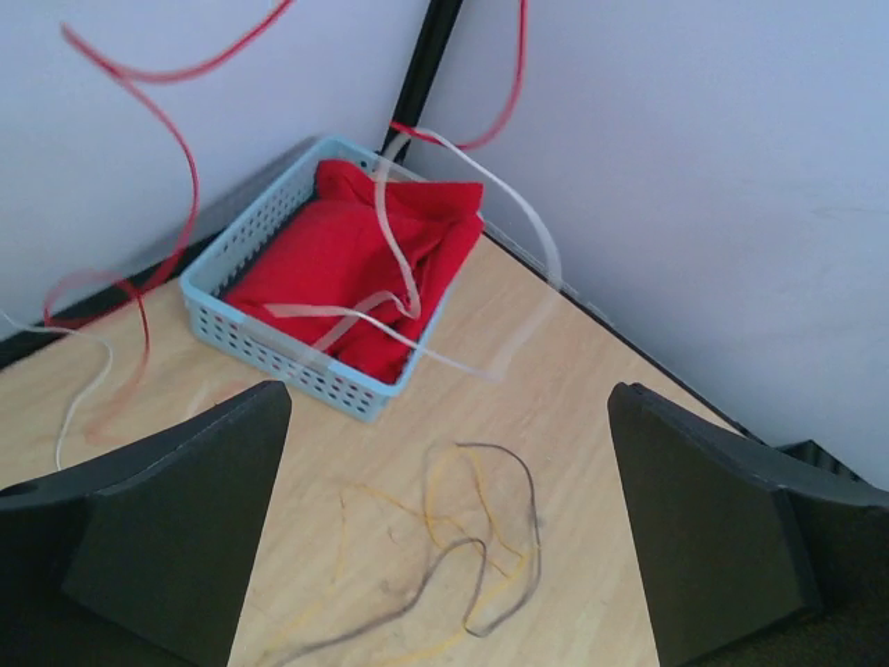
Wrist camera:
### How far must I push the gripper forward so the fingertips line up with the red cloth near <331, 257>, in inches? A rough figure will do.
13 in

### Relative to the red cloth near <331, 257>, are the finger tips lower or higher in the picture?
lower

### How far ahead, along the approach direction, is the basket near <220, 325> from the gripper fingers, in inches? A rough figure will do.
9 in

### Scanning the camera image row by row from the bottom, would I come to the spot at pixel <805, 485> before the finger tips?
yes

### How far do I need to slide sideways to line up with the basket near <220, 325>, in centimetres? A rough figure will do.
left: 19 cm

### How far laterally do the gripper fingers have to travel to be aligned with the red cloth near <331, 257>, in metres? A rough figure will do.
left: 0.11 m

